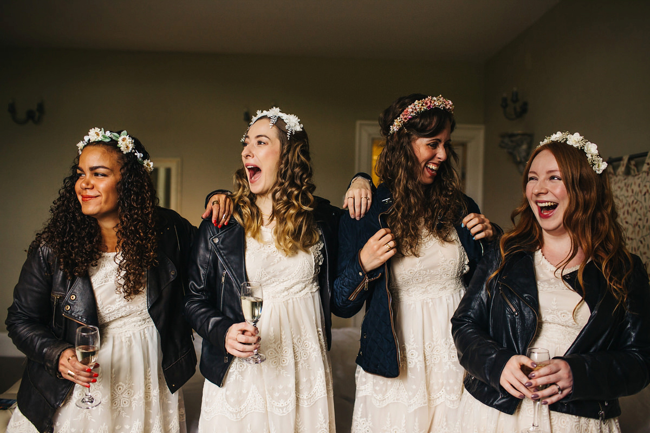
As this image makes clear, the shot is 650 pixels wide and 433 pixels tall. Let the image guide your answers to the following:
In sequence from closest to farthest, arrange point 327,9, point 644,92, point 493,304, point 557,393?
point 557,393 < point 493,304 < point 644,92 < point 327,9

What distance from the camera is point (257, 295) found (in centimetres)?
158

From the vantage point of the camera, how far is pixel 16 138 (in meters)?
5.23

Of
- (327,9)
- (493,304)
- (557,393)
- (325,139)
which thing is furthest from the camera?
(325,139)

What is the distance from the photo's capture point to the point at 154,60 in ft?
17.4

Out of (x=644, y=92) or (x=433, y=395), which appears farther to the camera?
(x=644, y=92)

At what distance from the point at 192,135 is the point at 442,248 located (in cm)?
403

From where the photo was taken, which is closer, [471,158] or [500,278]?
[500,278]

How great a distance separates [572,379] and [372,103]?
437 cm

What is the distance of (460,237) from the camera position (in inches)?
78.8

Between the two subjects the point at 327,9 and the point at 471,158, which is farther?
the point at 471,158

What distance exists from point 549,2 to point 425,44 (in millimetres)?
1267

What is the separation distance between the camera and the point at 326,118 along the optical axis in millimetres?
5367

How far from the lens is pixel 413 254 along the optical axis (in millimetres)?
1935

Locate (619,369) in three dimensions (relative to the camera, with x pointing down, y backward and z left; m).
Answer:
(0.47, -1.45, -0.90)

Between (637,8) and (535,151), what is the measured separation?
209 cm

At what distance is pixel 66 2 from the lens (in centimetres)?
411

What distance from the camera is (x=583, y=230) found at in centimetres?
163

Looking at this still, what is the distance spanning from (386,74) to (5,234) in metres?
4.60

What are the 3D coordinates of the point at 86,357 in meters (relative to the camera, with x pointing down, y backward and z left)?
(0.45, -1.52, 0.77)

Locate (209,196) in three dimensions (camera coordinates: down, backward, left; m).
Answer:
(-0.09, -2.06, 0.50)

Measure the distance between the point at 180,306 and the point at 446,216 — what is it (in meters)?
1.18

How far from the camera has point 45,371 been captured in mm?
1742
